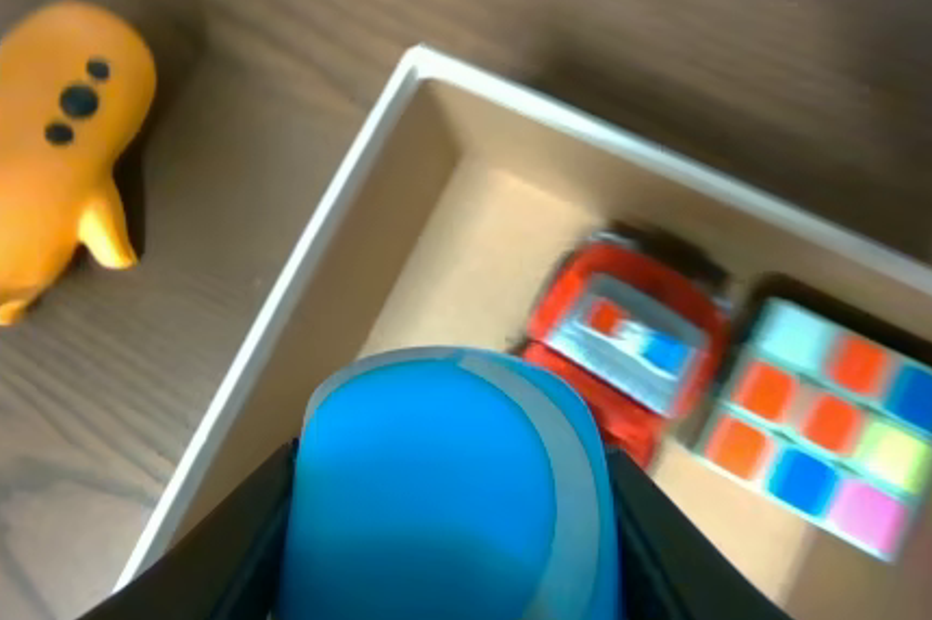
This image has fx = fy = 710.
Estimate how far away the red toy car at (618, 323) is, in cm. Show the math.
True size ≈ 5.6 cm
Endpoints: (553, 280), (707, 382)
Apparent size = sqrt((707 - 553)^2 + (382 - 280)^2) = 185 px
Distance from the camera = focal length * true size / apparent size = 710 * 5.6 / 185 = 21.5 cm
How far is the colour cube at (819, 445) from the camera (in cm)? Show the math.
True size ≈ 5.5 cm
Endpoints: (790, 507), (871, 339)
Apparent size = sqrt((871 - 790)^2 + (507 - 339)^2) = 187 px
Distance from the camera = focal length * true size / apparent size = 710 * 5.5 / 187 = 20.9 cm
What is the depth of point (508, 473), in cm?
7.4
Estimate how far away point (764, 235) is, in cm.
19.8
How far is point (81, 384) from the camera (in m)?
0.309
